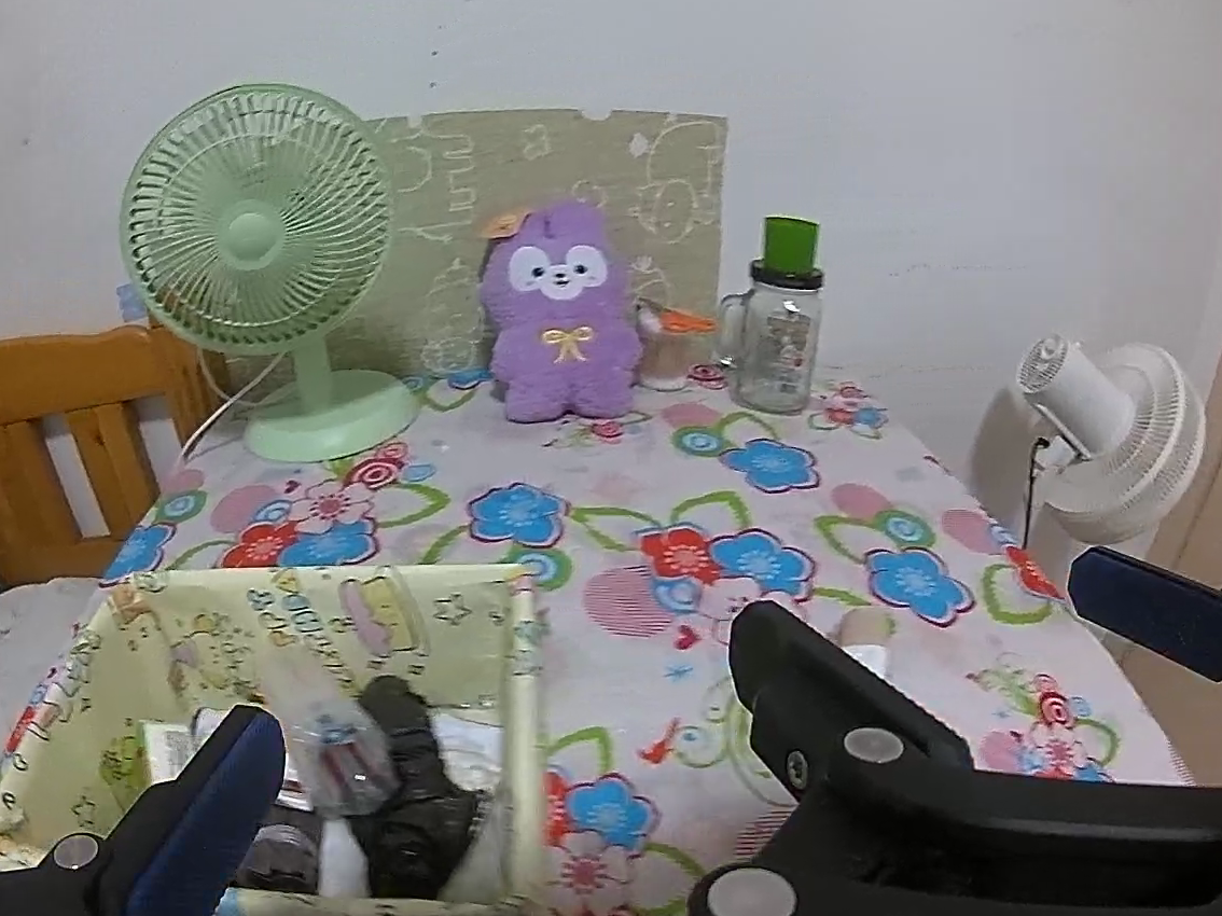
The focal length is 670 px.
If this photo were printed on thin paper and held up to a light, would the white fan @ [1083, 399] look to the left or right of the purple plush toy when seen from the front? Right
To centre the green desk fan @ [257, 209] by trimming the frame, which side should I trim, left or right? Right
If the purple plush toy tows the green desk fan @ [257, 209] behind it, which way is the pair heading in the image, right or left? Right
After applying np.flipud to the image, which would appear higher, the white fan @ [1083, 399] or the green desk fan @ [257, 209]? The white fan
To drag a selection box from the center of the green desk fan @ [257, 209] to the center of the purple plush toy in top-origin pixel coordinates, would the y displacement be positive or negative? Positive
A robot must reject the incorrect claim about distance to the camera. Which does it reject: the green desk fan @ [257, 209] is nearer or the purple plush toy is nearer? The purple plush toy is nearer
